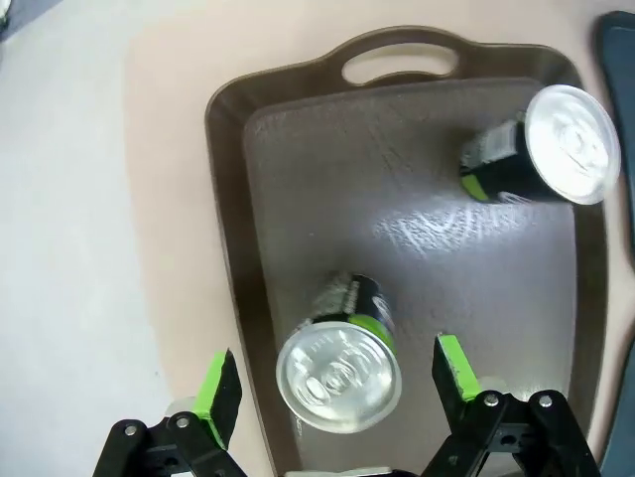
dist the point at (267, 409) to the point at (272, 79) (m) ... 0.251
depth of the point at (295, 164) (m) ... 0.258
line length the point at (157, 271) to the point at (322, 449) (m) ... 0.211
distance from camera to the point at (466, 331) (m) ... 0.255
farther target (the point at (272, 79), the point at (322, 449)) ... point at (322, 449)
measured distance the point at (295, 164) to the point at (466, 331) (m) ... 0.181
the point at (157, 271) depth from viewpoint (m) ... 0.282
